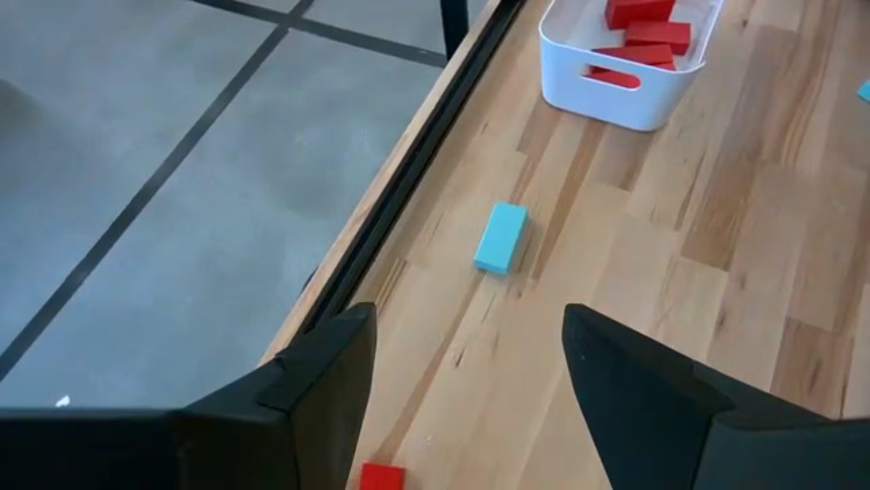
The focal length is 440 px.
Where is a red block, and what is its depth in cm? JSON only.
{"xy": [645, 33], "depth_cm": 44.7}
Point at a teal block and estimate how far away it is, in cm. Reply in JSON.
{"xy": [503, 232], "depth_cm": 37.8}
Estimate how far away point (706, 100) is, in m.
0.425
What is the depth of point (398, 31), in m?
1.814
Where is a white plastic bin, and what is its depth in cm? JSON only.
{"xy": [575, 33], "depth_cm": 48.0}
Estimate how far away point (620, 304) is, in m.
0.354
